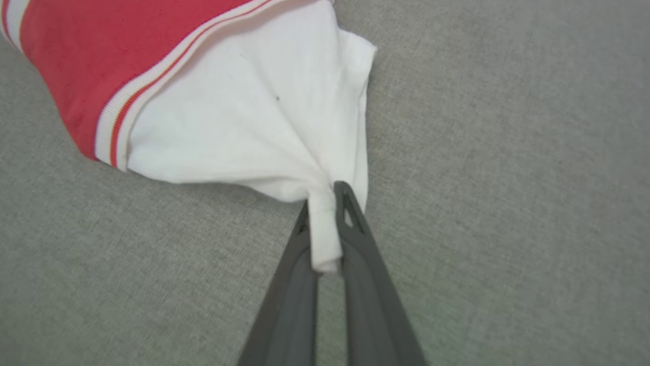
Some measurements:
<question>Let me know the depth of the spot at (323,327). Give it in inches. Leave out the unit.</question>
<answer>4.9</answer>
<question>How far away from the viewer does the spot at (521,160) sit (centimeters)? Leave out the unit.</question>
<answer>15.7</answer>
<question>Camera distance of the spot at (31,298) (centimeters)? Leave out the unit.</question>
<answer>12.6</answer>
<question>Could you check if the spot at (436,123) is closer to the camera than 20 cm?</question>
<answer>yes</answer>
